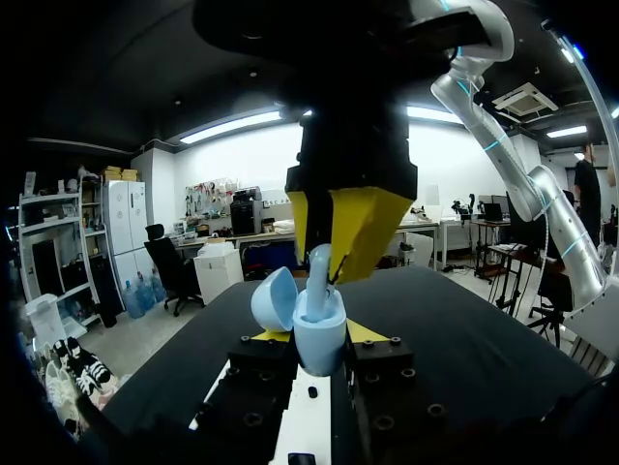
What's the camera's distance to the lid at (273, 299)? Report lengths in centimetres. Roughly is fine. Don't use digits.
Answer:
nine centimetres
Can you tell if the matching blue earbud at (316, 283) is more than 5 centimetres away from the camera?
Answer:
yes
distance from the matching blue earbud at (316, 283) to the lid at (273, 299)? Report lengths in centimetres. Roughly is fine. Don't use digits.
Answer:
two centimetres
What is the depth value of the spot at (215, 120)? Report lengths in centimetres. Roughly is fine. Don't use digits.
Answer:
two hundred forty-three centimetres
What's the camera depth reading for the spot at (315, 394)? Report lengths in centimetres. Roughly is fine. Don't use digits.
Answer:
nineteen centimetres
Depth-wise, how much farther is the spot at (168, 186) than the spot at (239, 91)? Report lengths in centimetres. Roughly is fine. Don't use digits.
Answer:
sixty centimetres
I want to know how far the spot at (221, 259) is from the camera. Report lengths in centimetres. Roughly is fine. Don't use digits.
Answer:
one hundred ninety-five centimetres
